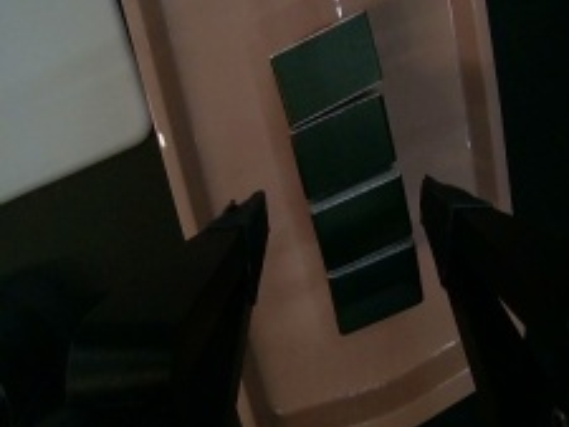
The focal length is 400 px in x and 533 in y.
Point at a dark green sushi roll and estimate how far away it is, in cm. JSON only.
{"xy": [345, 140], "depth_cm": 15.0}
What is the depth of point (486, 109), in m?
0.194
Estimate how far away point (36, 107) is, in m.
0.172
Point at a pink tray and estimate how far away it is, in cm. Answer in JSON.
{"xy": [203, 140], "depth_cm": 18.4}
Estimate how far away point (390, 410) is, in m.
0.213
